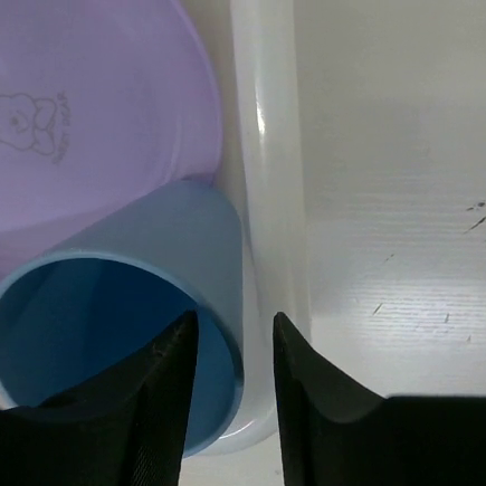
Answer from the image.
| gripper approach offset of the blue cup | 2.2 cm. |
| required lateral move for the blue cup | Left. |
